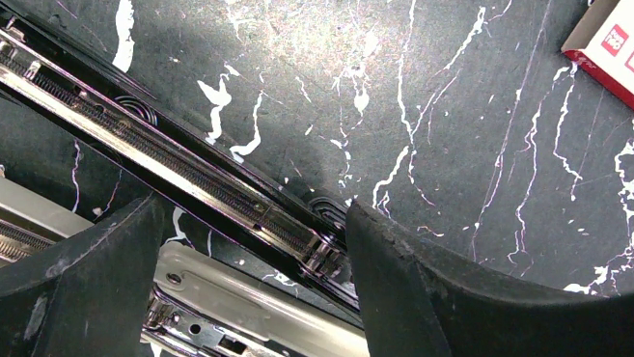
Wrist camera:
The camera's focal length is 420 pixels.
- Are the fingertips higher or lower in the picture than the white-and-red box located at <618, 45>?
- Lower
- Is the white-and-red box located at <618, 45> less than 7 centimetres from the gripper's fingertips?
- No
